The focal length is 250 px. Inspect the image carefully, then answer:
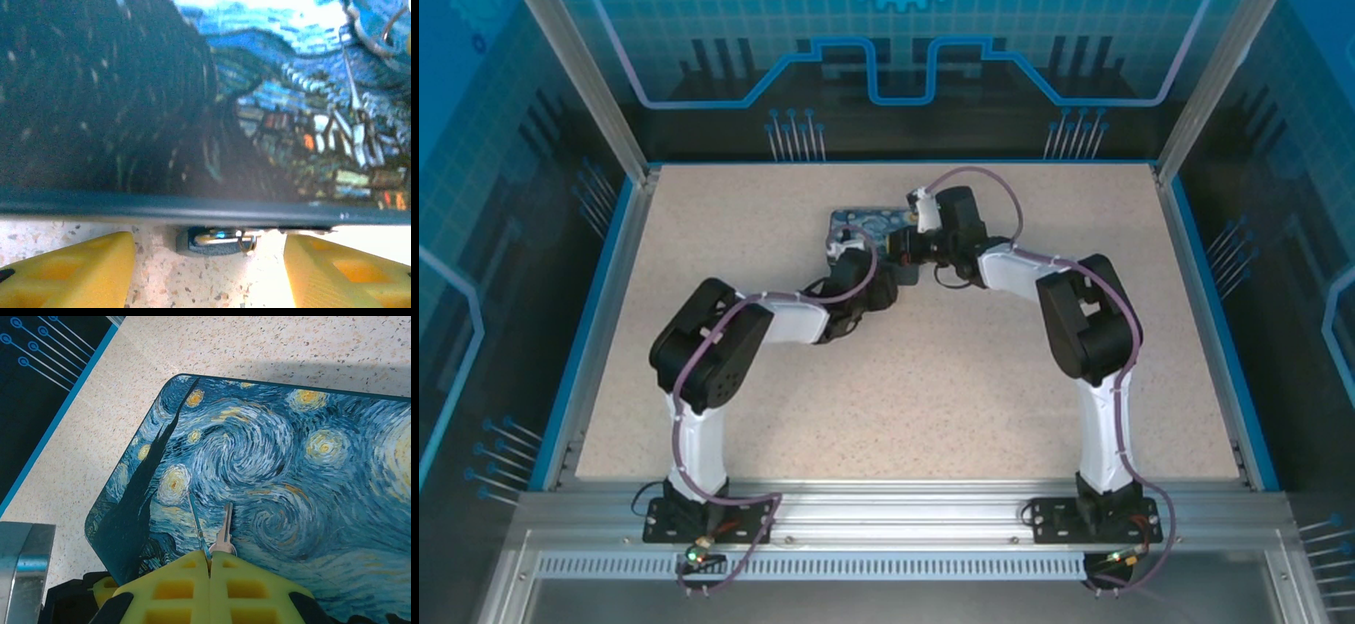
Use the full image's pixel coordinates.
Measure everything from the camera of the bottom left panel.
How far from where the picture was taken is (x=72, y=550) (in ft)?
0.987

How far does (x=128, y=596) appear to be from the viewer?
0.205ft

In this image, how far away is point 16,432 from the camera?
1.730ft

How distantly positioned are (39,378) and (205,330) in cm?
40.8

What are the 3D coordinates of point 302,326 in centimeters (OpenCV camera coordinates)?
(8.9, -13.5, 22.9)

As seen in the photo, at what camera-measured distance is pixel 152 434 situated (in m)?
0.157

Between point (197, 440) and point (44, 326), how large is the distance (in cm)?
56.5

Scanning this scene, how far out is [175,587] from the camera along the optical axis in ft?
0.239

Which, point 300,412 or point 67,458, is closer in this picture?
point 300,412

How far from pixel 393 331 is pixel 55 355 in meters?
0.596

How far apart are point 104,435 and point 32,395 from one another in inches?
11.56

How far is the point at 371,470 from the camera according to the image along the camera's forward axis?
8.8 cm

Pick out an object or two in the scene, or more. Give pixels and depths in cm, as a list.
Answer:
- starry-night box (289, 463): 10.0 cm
- key (224, 528): 10.6 cm

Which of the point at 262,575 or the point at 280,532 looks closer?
the point at 262,575

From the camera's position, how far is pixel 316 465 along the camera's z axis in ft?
0.317

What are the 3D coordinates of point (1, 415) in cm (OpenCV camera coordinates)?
(-41.4, -11.6, 50.2)

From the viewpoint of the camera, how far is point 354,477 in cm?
9.0
